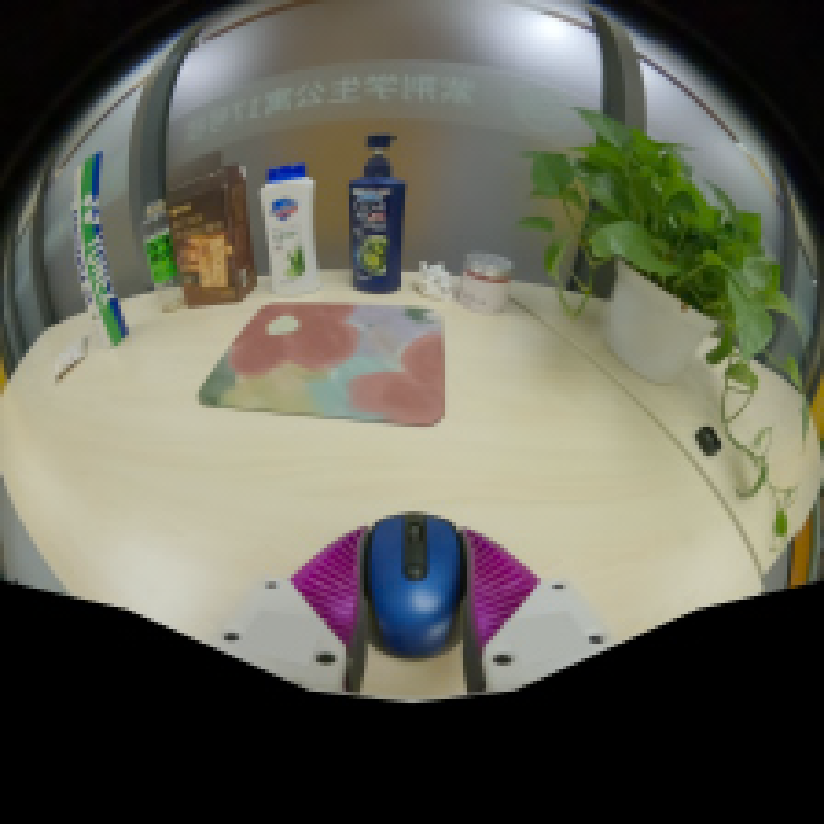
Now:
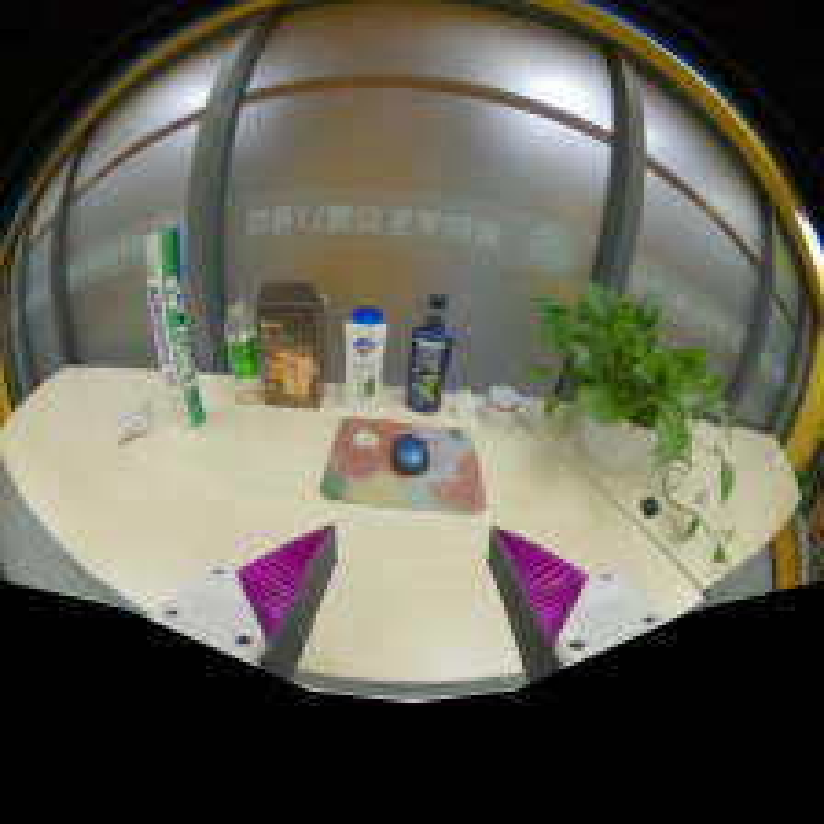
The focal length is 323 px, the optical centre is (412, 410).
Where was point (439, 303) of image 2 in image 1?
[382, 141]
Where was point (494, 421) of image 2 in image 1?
[476, 298]
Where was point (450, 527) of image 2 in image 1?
[372, 449]
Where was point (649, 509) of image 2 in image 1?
[707, 443]
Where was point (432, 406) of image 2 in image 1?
[385, 282]
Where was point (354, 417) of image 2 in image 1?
[279, 303]
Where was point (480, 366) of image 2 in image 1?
[465, 245]
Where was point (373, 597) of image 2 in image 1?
[216, 563]
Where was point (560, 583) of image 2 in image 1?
on the gripper
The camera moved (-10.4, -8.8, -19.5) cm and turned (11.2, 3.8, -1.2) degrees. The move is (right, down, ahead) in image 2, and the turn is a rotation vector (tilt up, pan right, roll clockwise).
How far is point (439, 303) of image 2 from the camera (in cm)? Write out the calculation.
In image 1: (382, 141)
Lens distortion: too large to triangulate
Estimated depth ≈ 54.7 cm
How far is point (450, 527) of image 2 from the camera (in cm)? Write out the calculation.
In image 1: (372, 449)
Lens distortion: small
Corrected for the turn = (372, 449) rotated by (-11.2, -3.8, 1.2) degrees = (346, 515)
Shift in x = 346 − 450 = -104 px
Pixels from centre = 346 − 412 = -66 px
Depth = (focal length × move right − pixels from centre × move ahead) ÷ shift = (323 × (-10.4) − (-66) × (-19.5)) ÷ (-104) = (-3359.2 − 1287) ÷ (-104) = -4646.2 ÷ (-104) = 44.7 cm
